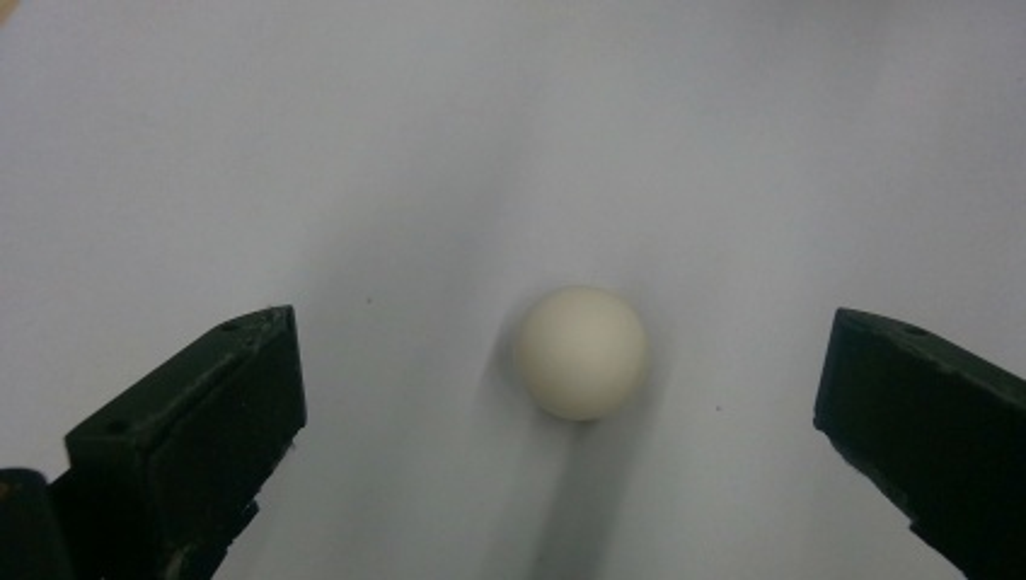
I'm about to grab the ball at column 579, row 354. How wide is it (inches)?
1.6 in.
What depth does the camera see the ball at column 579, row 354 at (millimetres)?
146 mm.
